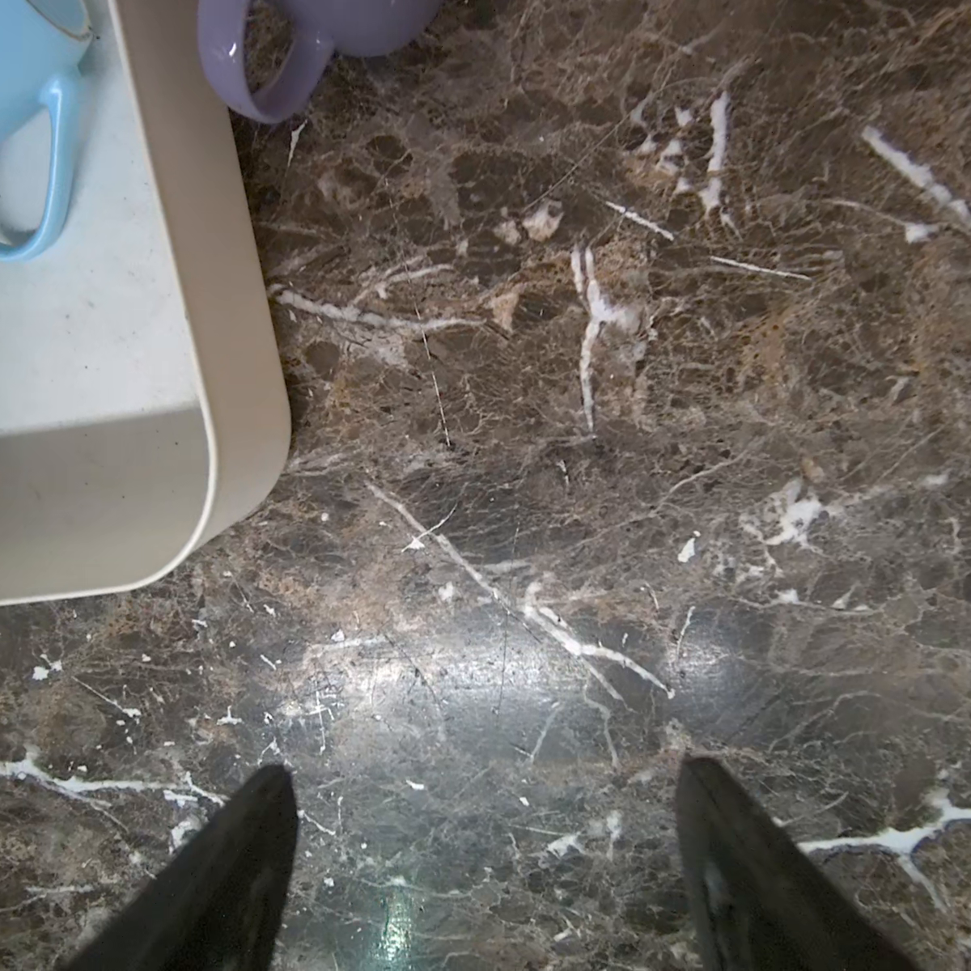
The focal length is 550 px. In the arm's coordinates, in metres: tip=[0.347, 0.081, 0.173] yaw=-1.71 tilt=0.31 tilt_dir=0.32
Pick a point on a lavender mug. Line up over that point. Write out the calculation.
Lavender mug: pixel (367, 31)
Spot straight below the gripper: (532, 529)
Error right in the image ≈ -0.062 m
Error up in the image ≈ 0.181 m
Image right, in the arm's axes = (cos(yaw), sin(yaw)) = (cos(-1.71), sin(-1.71)) = (-0.139, -0.990)
Image up, in the arm's axes = (-sin(yaw), cos(yaw)) = (0.990, -0.139)
Move = error right · image right + error up · image up = -0.062 · (-0.139, -0.990) + 0.181 · (0.990, -0.139) = (0.188, 0.036) m
Target = tip + move = (0.347, 0.081) + (0.188, 0.036) = (0.535, 0.117) m
Distance to move = √(0.188² + 0.036²) = 0.191 m
Already lined up (within 0.02 m)? 0.191 ≥ 0.02, so no
